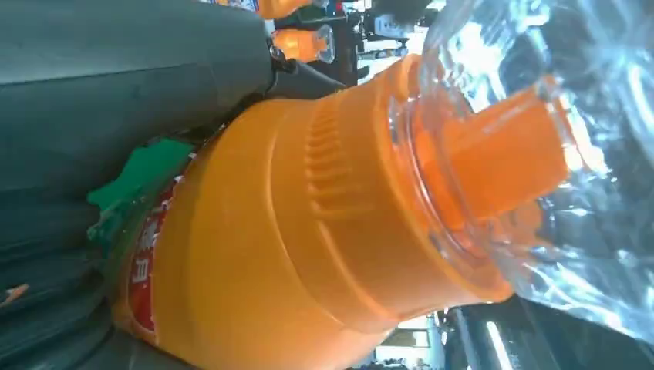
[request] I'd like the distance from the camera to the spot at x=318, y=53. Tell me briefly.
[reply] 62.4 centimeters, roughly.
